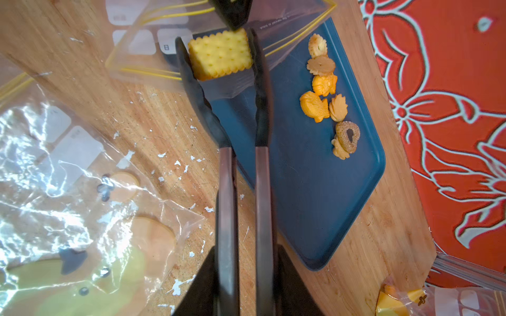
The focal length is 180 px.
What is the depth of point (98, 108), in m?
0.167
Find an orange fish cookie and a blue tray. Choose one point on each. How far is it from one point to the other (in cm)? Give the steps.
Orange fish cookie: at (315, 108), depth ~ 26.2 cm
Blue tray: at (322, 187), depth ~ 29.5 cm
Offset in the image plane ~ 11.7 cm
Depth offset = 29.5 - 26.2 = 3.3 cm
Total distance = sqrt(offset in the image plane**2 + depth offset**2) = sqrt(11.7**2 + 3.3**2) = 12.2 cm
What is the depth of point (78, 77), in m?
0.161
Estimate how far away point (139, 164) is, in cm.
18.2
